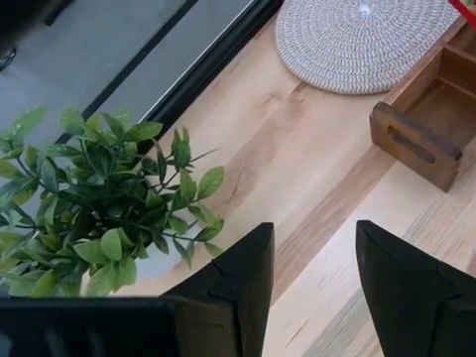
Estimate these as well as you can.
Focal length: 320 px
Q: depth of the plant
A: About 22.1 centimetres.
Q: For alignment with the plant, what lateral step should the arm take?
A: 13.6 centimetres left.
